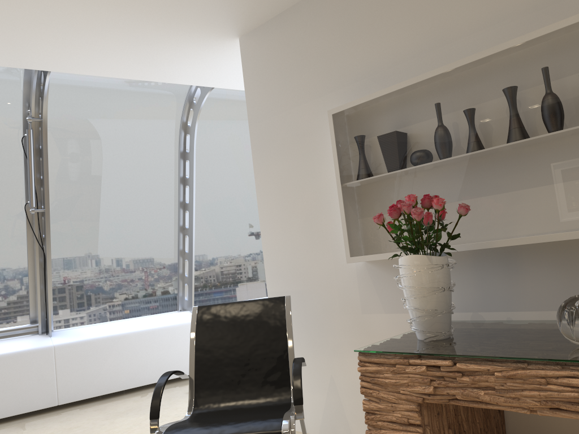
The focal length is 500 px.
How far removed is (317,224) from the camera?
10.9ft

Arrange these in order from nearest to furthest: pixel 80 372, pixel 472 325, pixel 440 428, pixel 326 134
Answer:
1. pixel 440 428
2. pixel 472 325
3. pixel 326 134
4. pixel 80 372

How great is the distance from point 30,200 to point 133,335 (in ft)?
5.63

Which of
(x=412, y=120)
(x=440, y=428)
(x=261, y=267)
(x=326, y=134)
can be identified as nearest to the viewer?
(x=440, y=428)

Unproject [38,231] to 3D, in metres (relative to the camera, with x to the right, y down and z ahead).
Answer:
(-2.57, 0.15, 5.13)

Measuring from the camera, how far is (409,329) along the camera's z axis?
284cm

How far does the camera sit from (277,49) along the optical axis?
3546mm

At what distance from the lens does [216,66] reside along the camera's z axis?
4.31 metres

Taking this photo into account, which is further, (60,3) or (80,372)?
(80,372)

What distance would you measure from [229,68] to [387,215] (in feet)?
7.67

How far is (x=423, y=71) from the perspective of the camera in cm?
276

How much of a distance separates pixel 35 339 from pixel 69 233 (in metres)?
1.12

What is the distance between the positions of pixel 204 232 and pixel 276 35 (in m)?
3.17

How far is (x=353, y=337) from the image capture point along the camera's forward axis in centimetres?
312

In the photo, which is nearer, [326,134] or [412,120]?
[412,120]

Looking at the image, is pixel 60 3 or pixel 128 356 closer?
pixel 60 3

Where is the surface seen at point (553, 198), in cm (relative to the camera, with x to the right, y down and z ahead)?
(113, -8, 215)

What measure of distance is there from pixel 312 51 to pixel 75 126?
303 cm

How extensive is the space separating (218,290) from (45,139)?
2728 mm

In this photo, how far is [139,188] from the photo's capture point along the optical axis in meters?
5.67

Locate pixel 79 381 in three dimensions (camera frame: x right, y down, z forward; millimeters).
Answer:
(-2086, 1632, 4981)

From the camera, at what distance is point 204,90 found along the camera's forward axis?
5.30 meters

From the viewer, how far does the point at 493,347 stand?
73.6 inches
